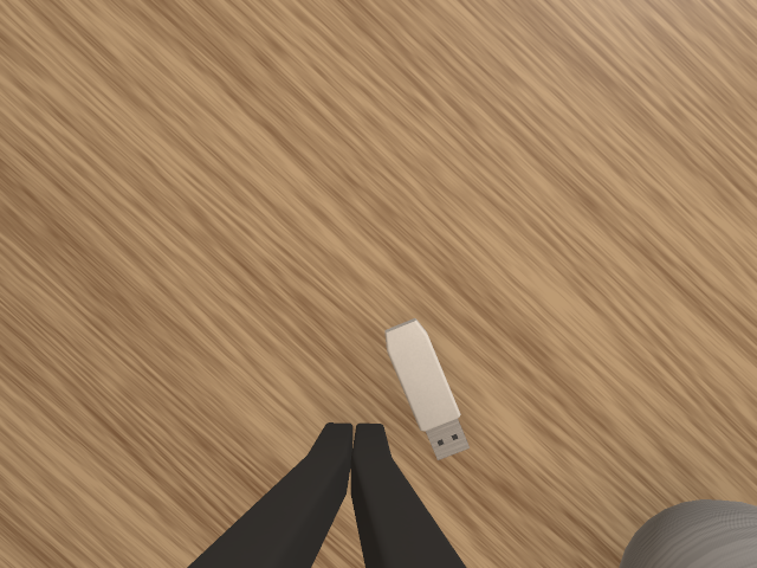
### What tool-frame translation puts the tip on the surface at (55, 348)? (Unit: cm) A rough figure will do. Answer in JSON. Count right and down and forward as positive.
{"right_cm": -11, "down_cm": -3, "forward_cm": 1}

### How far must the jaws travel forward to reach the level of the surface at (204, 530)? (Unit: cm) A rough figure will do. Answer in JSON.
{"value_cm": 1}

### What left/right and up/down correction puts the surface at (143, 534) dead ahead of the jaws? (Unit: cm) A rough figure will do. Answer in JSON. Use signs: + is right and down.
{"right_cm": -8, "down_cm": 4}

### Give me the range from the camera to the plug at (426, 387). (Unit: cm) A rough figure will do. Answer in JSON.
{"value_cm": 16}

### Where is the surface at (204, 530) left-right relative to the gripper fingers, and how far? (Unit: cm) A rough figure will do. Answer in JSON. Use signs: + is right.
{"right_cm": -6}

### Looking at this frame, should the TCP go left to align with the plug at (426, 387)? Answer in JSON.
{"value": false}

### Looking at this photo, what's the depth of the surface at (143, 534)? (Unit: cm) A rough figure will do. Answer in JSON.
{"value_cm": 17}

